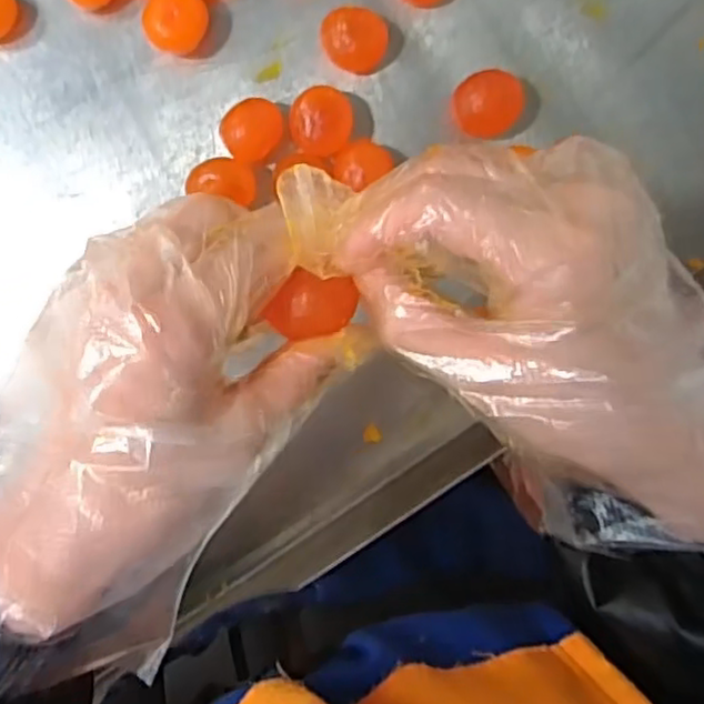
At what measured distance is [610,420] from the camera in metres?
0.210

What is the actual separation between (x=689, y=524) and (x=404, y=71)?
24.3cm

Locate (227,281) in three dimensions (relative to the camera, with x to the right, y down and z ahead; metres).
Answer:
(-0.037, -0.021, 0.207)

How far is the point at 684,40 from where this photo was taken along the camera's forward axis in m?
0.389

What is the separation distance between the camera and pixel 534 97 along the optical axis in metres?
0.380

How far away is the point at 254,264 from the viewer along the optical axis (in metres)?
0.213

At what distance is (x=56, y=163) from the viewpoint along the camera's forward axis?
0.355m

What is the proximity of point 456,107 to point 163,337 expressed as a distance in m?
0.222

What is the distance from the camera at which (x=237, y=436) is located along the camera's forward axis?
0.706 feet

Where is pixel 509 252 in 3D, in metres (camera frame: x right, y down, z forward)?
(0.037, -0.026, 0.192)

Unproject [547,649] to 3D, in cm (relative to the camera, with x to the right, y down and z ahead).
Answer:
(6.4, 10.0, 28.7)

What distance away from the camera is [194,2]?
334 mm

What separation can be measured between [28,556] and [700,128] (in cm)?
36.1

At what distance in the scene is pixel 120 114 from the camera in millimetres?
356

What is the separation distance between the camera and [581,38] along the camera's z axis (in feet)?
1.248

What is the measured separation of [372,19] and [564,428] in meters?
0.231

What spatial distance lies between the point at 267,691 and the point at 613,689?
111 millimetres
